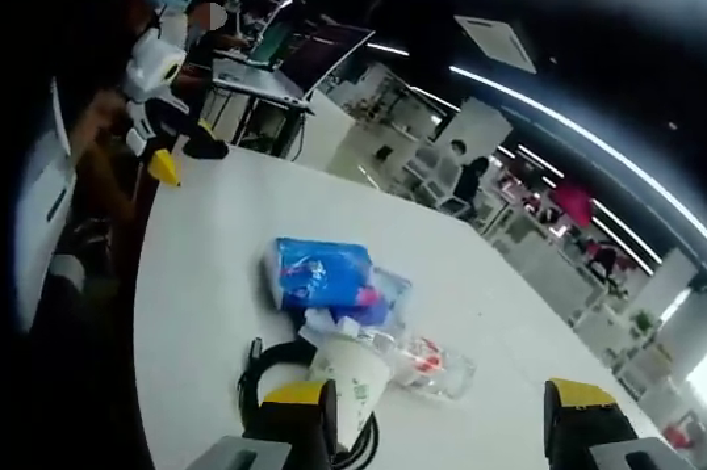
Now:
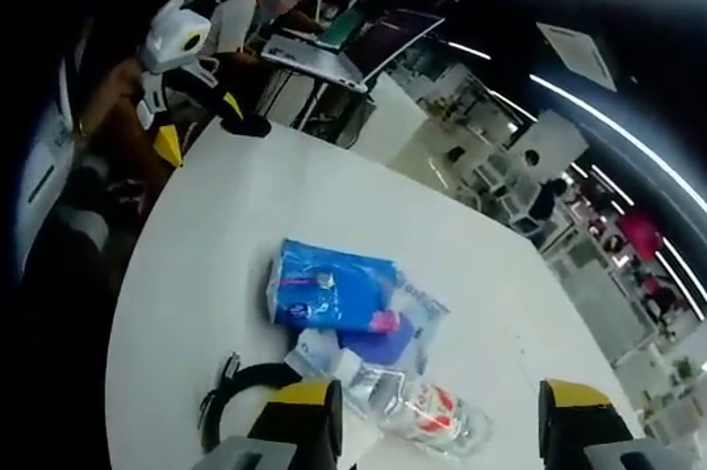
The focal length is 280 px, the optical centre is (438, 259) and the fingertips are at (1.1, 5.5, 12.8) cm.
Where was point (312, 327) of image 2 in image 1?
[312, 307]
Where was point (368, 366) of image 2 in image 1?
[365, 329]
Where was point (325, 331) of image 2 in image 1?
[321, 310]
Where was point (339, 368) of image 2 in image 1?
[343, 334]
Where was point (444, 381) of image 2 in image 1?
[427, 334]
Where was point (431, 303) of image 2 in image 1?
[398, 280]
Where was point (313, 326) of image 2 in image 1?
[313, 305]
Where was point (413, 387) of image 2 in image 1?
[404, 338]
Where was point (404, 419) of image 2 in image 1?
[402, 365]
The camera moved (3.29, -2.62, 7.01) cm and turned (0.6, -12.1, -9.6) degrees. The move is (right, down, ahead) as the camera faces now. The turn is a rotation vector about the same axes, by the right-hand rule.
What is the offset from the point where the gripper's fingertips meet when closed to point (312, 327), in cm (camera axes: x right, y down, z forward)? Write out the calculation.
Same point in image 1: (312, 307)
Lens distortion: small
Corrected for the turn = (312, 307) rotated by (-0.6, 12.1, 9.6) degrees = (372, 291)
Shift in x = 372 - 312 = 60 px
Pixels from centre = 372 - 438 = -66 px
Depth = (focal length * move right - pixels from centre * move ahead) / shift = (280 * 3.29 - (-66) * 7.01) / 60 = (921.2 - (-462.66)) / 60 = 1383.86 / 60 = 23.1 cm
Right of the camera: about -11.4 cm
Down from the camera: about 6.2 cm
From the fingertips = (right, down, depth) - fingertips = (-11.4, 6.2, 23.1) - (1.1, 5.5, 12.8) = (-12.5, 0.7, 10.3) cm
Would the fingertips close on that exact spot? no
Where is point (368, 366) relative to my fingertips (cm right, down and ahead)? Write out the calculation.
Same point in image 1: (365, 329)
Lens distortion: small
Corrected for the turn = (365, 329) rotated by (-0.6, 12.1, 9.6) degrees = (415, 322)
Shift in x = 415 - 368 = 47 px
Pixels from centre = 415 - 438 = -23 px
Depth = (focal length * move right - pixels from centre * move ahead) / shift = (280 * 3.29 - (-23) * 7.01) / 47 = (921.2 - (-161.23)) / 47 = 1082.43 / 47 = 23.0 cm
Right of the camera: about -6.1 cm
Down from the camera: about 9.5 cm
From the fingertips = (right, down, depth) - fingertips = (-6.1, 9.5, 23.0) - (1.1, 5.5, 12.8) = (-7.2, 4.0, 10.2) cm
Would the fingertips close on that exact spot? no
